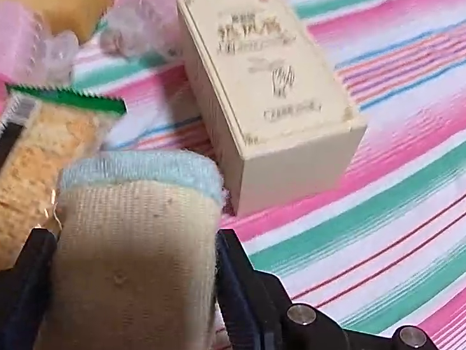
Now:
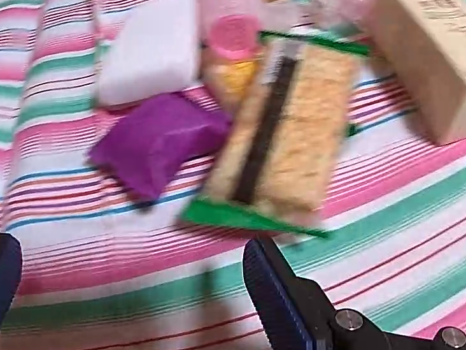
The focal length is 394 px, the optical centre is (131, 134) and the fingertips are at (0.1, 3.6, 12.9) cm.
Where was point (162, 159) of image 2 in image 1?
out of view
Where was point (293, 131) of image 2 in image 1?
out of view
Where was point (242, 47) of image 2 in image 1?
out of view
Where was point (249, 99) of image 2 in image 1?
out of view
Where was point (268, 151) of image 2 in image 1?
out of view
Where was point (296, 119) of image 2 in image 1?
[0, 204]
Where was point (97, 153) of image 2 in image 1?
out of view
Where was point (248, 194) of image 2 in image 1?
out of view
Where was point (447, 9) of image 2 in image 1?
[265, 35]
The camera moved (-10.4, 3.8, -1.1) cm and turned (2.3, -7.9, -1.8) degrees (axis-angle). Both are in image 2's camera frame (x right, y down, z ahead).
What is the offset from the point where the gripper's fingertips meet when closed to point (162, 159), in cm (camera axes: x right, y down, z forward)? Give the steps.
Same point in image 1: out of view, so can't triangulate
Depth by eye ≈ 18.0 cm
Right of the camera = (x - centre x) × depth / focal length = (162 - 131) × 18.0 / 394 = 1.4 cm
Down from the camera = (y - centre y) × depth / focal length = (159 - 134) × 18.0 / 394 = 1.1 cm
From the fingertips = (right, down, depth) - fingertips = (1.4, 1.1, 18.0) - (0.1, 3.6, 12.9) = (1.3, -2.5, 5.1) cm
Between the fingers? no
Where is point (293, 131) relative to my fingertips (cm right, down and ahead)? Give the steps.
Same point in image 1: out of view, so can't triangulate
Depth by eye ≈ 15.9 cm
Right of the camera ≈ 7.0 cm
Down from the camera ≈ -0.1 cm
From the fingertips = (right, down, depth) - fingertips = (7.0, -0.1, 15.9) - (0.1, 3.6, 12.9) = (6.9, -3.7, 3.0) cm
Between the fingers? no
